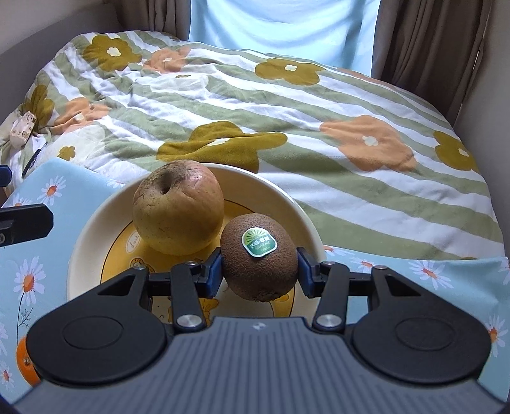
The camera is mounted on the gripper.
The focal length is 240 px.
> For the apple to be deleted by the crop, which half of the frame should be trimmed off, right or left? Answer in JSON.
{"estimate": "left"}
> If the apple got shoved toward the kiwi, would it move to the right from the camera's view? Answer in JSON.
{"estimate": "yes"}
> If you kept only the pixel columns with index below width / 2, would the part of the bowl @ (83, 248) still be visible? Answer in JSON.
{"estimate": "yes"}
